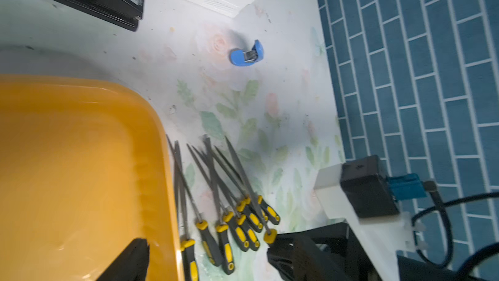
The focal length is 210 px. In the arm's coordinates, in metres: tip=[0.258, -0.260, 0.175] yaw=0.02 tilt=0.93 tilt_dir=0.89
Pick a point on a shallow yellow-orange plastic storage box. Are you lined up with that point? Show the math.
Shallow yellow-orange plastic storage box: pixel (67, 142)
Where the gripper would land if it went straight down: (118, 199)
Offset right in the picture ≈ -0.050 m
Offset up in the picture ≈ 0.053 m
Picture right, in the arm's axes = (cos(yaw), sin(yaw)) = (cos(0.02), sin(0.02)) = (1.000, 0.020)
Picture up, in the arm's axes = (-sin(yaw), cos(yaw)) = (-0.020, 1.000)
Move = offset right · picture right + offset up · picture up = -0.050 · (1.000, 0.020) + 0.053 · (-0.020, 1.000) = (-0.051, 0.052) m
Goal = tip + move = (0.258, -0.260) + (-0.051, 0.052) = (0.207, -0.208) m
Length of the move = √((-0.051)² + 0.052²) = 0.073 m
Lined up (within 0.02 m)? 0.073 ≥ 0.02, so no
